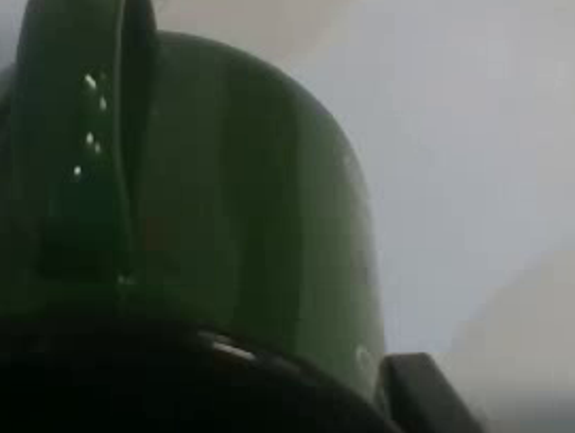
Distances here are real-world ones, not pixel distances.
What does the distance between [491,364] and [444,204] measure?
0.042 m

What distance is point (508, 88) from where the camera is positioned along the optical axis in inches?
12.70

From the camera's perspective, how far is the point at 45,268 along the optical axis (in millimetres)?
135

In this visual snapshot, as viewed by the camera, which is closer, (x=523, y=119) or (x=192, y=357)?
(x=192, y=357)

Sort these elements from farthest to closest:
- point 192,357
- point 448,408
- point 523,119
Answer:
point 523,119, point 448,408, point 192,357

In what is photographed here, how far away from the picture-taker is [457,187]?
12.83 inches

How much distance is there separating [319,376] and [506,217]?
19.3 centimetres

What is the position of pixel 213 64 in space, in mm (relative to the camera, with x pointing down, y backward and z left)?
(-21, -180, 10)

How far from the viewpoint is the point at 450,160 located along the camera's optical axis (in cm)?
32.5

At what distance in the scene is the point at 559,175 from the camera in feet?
1.068

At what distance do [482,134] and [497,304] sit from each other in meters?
0.043

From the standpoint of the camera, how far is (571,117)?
0.324 meters

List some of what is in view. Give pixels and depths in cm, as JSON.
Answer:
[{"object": "green mug", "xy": [149, 206], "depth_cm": 14.8}]

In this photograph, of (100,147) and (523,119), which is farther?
(523,119)

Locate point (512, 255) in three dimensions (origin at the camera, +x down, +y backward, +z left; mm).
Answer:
(10, -329, -56)

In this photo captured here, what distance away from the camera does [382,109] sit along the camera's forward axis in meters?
0.323

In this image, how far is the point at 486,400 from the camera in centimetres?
33.4

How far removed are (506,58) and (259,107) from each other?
0.157 m
